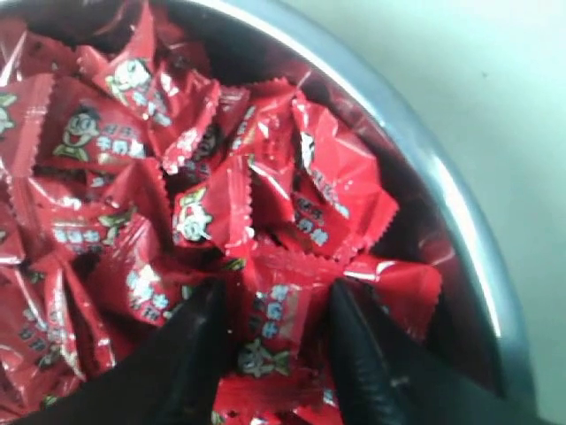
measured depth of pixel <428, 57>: 13.4 centimetres
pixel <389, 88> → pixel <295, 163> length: 3.5 centimetres
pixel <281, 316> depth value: 11.1 centimetres
